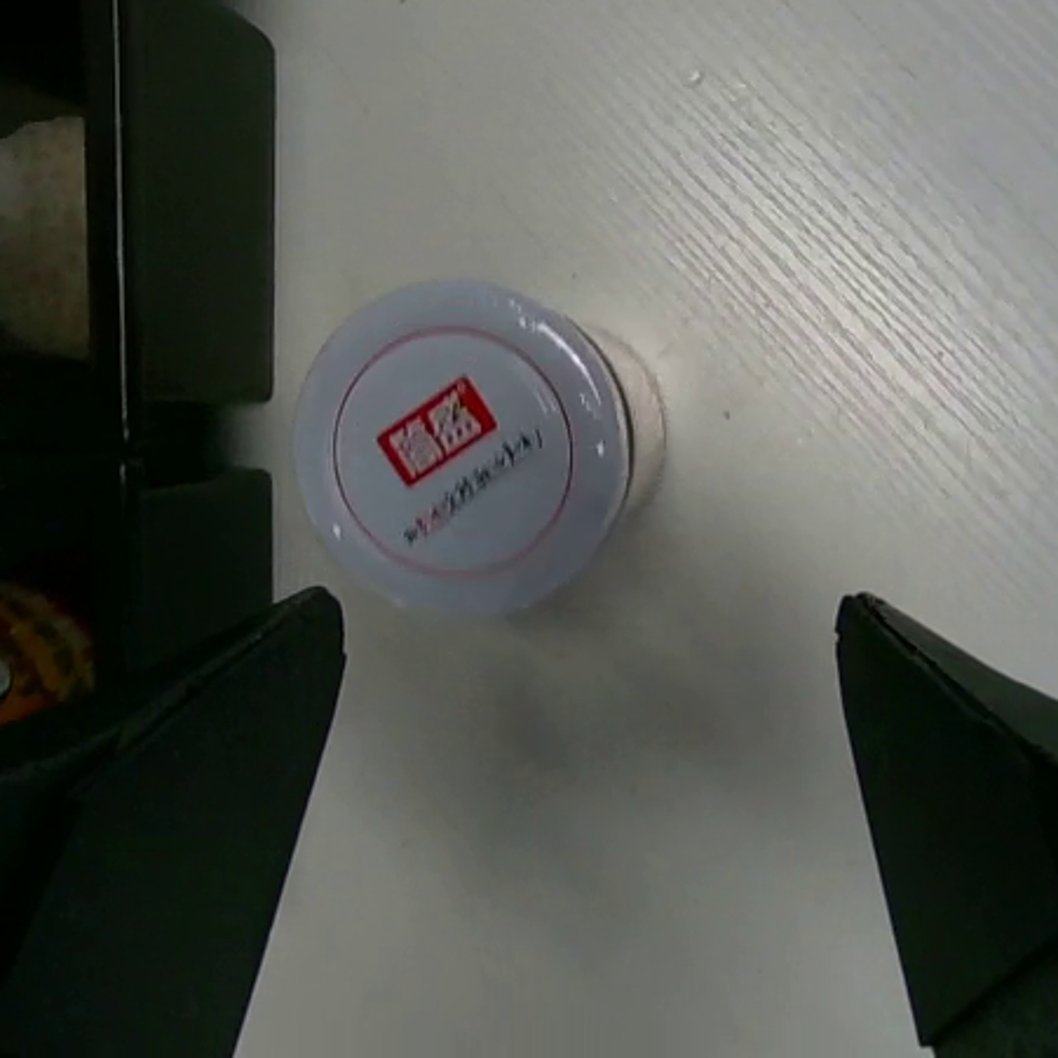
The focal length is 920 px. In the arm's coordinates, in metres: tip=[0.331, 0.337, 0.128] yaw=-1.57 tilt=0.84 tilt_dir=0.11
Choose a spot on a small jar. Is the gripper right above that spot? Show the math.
Small jar: at (477, 437)
Spot straight below the gripper: (653, 545)
Error right in the image ≈ -0.022 m
Error up in the image ≈ 0.028 m
Image right, in the arm's axes = (cos(yaw), sin(yaw)) = (cos(-1.57), sin(-1.57)) = (0.001, -1.000)
Image up, in the arm's axes = (-sin(yaw), cos(yaw)) = (1.000, 0.001)
Move = error right · image right + error up · image up = -0.022 · (0.001, -1.000) + 0.028 · (1.000, 0.001) = (0.028, 0.022) m
Target = tip + move = (0.331, 0.337) + (0.028, 0.022) = (0.359, 0.359) m
Length of the move = √(0.028² + 0.022²) = 0.036 m
Lined up (within 0.02 m)? 0.036 ≥ 0.02, so no
